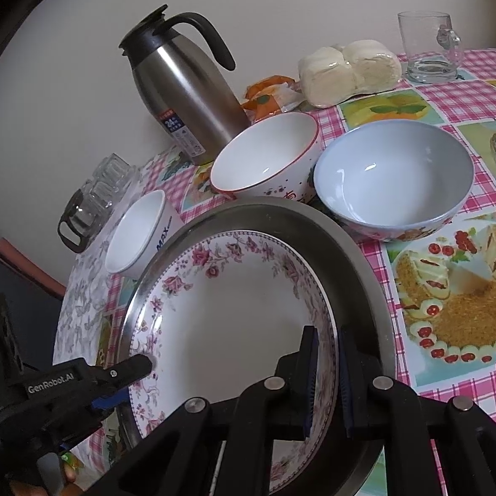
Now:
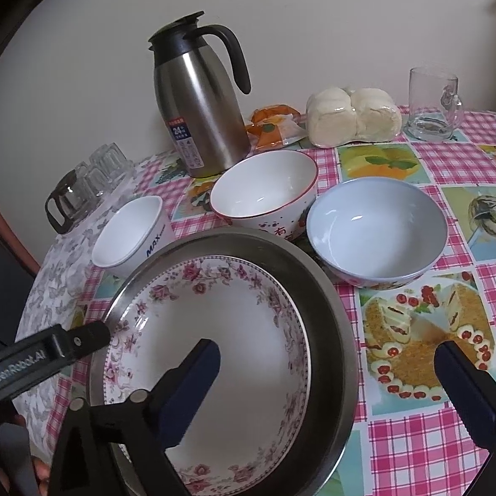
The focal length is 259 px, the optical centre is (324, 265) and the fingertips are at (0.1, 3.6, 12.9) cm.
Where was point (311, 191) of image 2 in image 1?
[315, 147]
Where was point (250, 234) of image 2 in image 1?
[255, 203]
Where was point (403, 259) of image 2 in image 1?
[428, 202]
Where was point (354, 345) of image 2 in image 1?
[387, 308]
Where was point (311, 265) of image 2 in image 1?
[326, 223]
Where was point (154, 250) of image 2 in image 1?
[163, 243]
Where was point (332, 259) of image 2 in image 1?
[350, 215]
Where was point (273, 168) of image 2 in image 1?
[271, 133]
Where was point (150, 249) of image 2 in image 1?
[159, 243]
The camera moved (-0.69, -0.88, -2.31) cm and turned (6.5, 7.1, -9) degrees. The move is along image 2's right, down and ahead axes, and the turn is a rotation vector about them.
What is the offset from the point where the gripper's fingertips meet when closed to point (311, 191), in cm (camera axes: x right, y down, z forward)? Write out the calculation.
Same point in image 1: (315, 147)
Lens distortion: too large to triangulate
Depth ≈ 22.3 cm
Right of the camera ≈ -1.2 cm
Down from the camera ≈ -6.6 cm
Offset = (right, down, depth) − fingertips = (-1.2, -6.6, 22.3) − (0.1, 3.6, 12.9) = (-1.3, -10.2, 9.4) cm
Would closing now pinch that exact spot? no
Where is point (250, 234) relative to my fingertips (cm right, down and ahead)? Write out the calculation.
Same point in image 1: (255, 203)
Lens distortion: small
Corrected for the turn = (255, 203) rotated by (-6.5, -7.1, 9) degrees = (230, 219)
Disparity in x = 230 − 250 = -20 px
Pixels from centre = 230 − 324 = -94 px
Depth = (focal length × move right − pixels from centre × move ahead) ÷ disparity = (259 × (-0.69) − (-94) × (-2.31)) ÷ (-20) = (-178.71 − 217.14) ÷ (-20) = -395.85 ÷ (-20) = 19.8 cm
Right of the camera ≈ -5.9 cm
Down from the camera ≈ -2.4 cm
Offset = (right, down, depth) − fingertips = (-5.9, -2.4, 19.8) − (0.1, 3.6, 12.9) = (-6.0, -6.0, 6.9) cm
Would closing now pinch that exact spot? no
